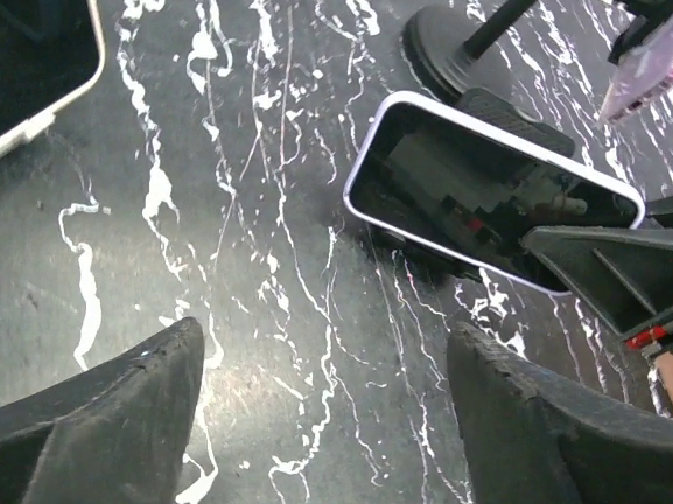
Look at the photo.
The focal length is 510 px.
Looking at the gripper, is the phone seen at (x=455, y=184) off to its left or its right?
Right.
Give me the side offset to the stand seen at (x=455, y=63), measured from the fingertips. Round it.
Roughly 10 cm right for the stand seen at (x=455, y=63).
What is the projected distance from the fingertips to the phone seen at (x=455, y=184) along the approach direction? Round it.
About 13 cm along the axis.
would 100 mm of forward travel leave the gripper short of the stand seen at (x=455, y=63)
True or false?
True.
